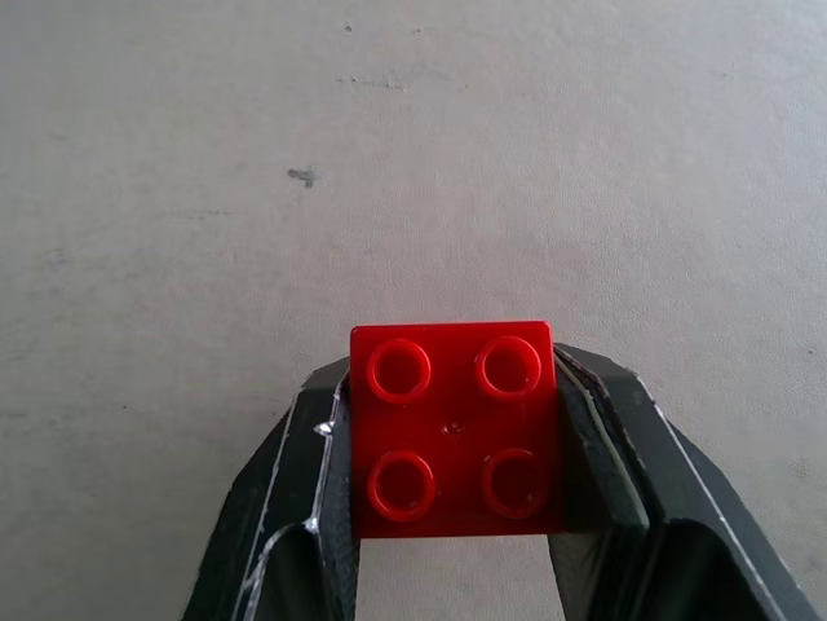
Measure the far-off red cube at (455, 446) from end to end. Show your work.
True size ≈ 3.1 cm
Opposite edges: (451, 323), (458, 534)
Size in pixels = √((458 − 451)² + (534 − 323)²) = 211 px
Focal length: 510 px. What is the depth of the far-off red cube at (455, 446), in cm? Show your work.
Depth = focal length × true size / size in pixels = 510 × 3.1 / 211 = 7.5 cm
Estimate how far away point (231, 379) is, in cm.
12.5
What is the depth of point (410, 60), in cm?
15.5
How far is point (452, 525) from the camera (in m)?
0.073
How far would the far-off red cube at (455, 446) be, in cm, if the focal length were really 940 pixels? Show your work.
Depth = focal length × true size / size in pixels = 940 × 3.1 / 211 = 13.8 cm
